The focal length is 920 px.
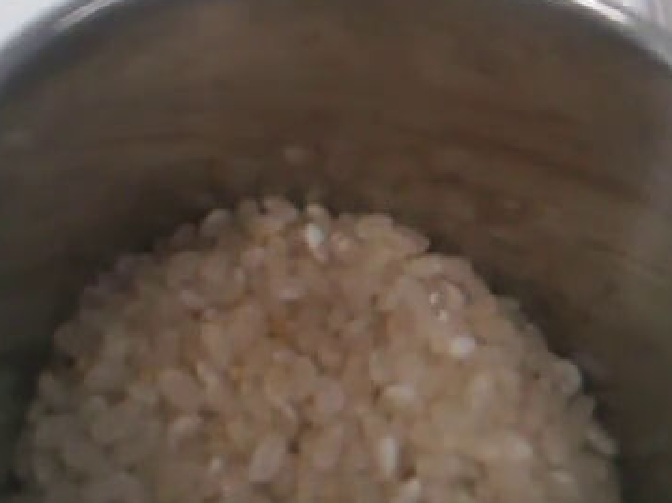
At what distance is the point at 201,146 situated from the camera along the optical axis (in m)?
0.113

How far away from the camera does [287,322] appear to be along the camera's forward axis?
0.365 feet

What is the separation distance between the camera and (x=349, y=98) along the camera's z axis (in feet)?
0.366

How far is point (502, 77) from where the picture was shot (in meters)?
0.104

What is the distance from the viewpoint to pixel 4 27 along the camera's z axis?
23.9 centimetres

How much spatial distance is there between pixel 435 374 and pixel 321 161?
0.102 feet

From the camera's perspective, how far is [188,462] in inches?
3.89

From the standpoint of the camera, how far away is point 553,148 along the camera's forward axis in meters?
0.107

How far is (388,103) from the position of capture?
0.366 ft

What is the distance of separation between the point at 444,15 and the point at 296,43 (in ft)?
0.057

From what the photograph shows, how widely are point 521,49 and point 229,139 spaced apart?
0.123ft

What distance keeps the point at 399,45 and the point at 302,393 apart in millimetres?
41

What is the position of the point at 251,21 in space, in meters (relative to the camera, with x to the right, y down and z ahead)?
(-0.009, -0.026, 0.101)

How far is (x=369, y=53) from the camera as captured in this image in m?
0.106

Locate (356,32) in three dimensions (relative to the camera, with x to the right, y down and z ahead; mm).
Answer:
(2, -25, 104)

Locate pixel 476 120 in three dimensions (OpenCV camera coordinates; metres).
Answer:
(0.017, -0.016, 0.110)
